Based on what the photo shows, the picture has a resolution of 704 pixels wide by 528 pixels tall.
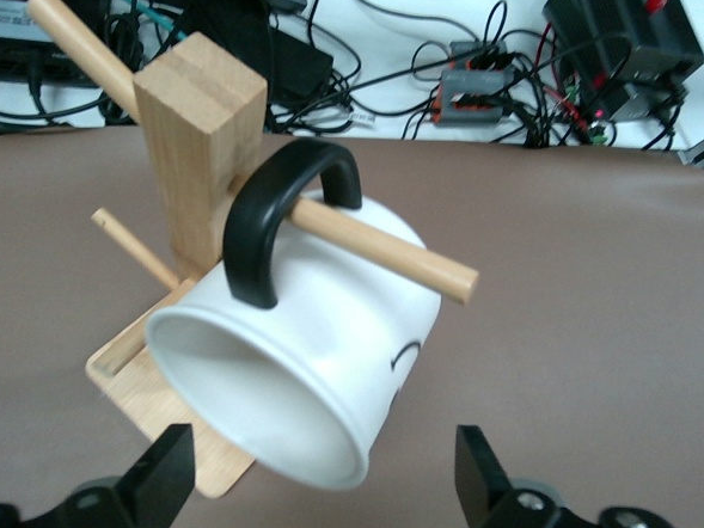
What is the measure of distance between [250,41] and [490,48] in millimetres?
323

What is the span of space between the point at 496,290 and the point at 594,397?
0.512ft

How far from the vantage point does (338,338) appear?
148 mm

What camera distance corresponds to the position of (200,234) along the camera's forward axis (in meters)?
0.171

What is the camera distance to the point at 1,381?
1.246 feet

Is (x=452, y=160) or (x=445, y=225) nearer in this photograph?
(x=445, y=225)

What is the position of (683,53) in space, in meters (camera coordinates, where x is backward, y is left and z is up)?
(-0.636, -0.454, 0.289)

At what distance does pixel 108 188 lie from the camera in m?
0.472

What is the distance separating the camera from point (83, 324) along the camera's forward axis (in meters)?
0.414

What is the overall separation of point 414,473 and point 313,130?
40.4 centimetres

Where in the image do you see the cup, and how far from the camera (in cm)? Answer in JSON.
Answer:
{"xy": [314, 367], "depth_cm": 13.7}

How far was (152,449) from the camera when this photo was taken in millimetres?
130

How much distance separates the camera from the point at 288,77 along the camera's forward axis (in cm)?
56.2

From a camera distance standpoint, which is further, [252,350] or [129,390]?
[129,390]

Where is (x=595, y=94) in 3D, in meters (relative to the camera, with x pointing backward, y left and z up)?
(-0.687, -0.362, 0.251)

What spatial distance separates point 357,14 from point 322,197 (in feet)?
1.997

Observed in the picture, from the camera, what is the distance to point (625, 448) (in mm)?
482

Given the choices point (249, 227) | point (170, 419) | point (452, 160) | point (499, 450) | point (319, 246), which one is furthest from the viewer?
point (452, 160)
